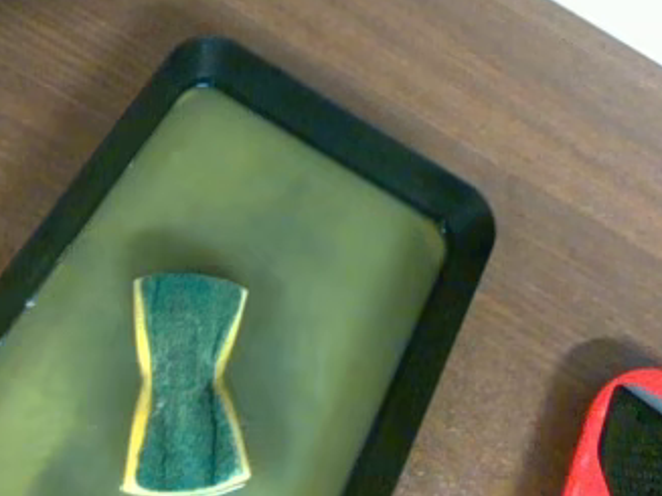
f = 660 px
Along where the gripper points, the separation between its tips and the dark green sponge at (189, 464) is 12 centimetres.
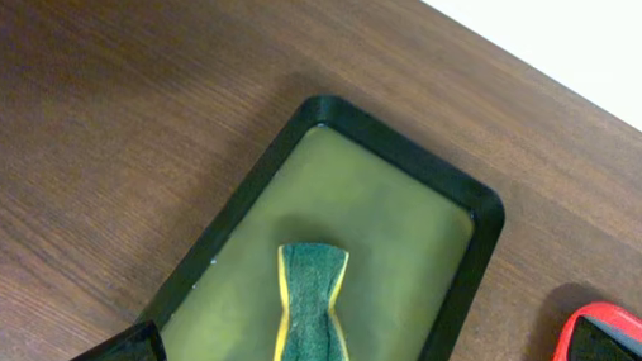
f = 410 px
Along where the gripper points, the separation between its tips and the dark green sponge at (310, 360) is 13 centimetres.
